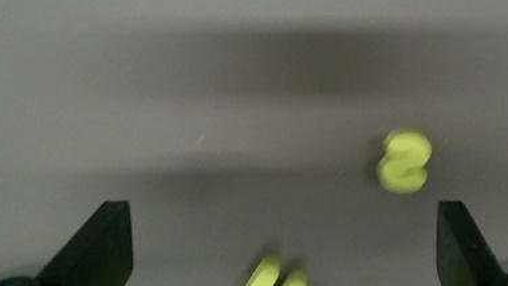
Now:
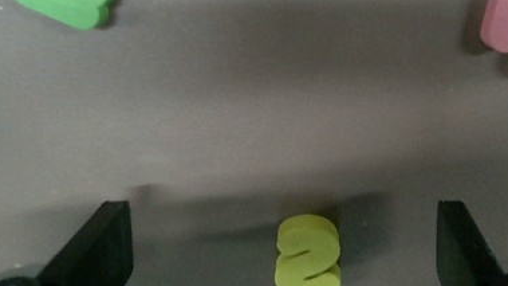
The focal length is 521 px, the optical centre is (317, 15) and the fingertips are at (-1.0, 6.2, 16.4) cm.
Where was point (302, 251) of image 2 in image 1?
[402, 154]
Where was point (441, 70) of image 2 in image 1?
out of view
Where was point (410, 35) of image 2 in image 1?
[497, 17]
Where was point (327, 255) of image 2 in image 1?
[420, 160]
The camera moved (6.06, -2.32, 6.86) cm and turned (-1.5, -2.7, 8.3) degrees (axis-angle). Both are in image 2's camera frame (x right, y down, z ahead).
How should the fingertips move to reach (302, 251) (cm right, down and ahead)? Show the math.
Match in image 1: (402, 154)
Lens distortion: small
Without the rotation = (402, 154) rotated by (1.5, 2.7, -8.3) degrees = (445, 125)
Disparity in x = 445 - 302 = 143 px
Pixels from centre = 445 - 317 = 128 px
Depth = (focal length · move right - pixels from centre · move ahead) / disparity = (521 · 6.06 - 128 · 6.86) / 143 = (3157.26 - 878.08) / 143 = 2279.18 / 143 = 15.9 cm
Right of the camera = (x - centre x) · depth / focal length = (302 - 317) · 15.9 / 521 = -0.5 cm
Down from the camera = (y - centre y) · depth / focal length = (251 - 15) · 15.9 / 521 = 7.2 cm
Offset = (right, down, depth) - fingertips = (-0.5, 7.2, 15.9) - (-1.0, 6.2, 16.4) = (0.5, 1.0, -0.5) cm
Between the fingers? yes
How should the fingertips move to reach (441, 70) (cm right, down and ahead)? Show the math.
Match in image 1: out of view, so can't triangulate
Depth by eye ≈ 15.8 cm
Right of the camera = (x - centre x) · depth / focal length = (441 - 317) · 15.8 / 521 = 3.8 cm
Down from the camera = (y - centre y) · depth / focal length = (70 - 15) · 15.8 / 521 = 1.7 cm
Offset = (right, down, depth) - fingertips = (3.8, 1.7, 15.8) - (-1.0, 6.2, 16.4) = (4.8, -4.5, -0.6) cm
Between the fingers? no
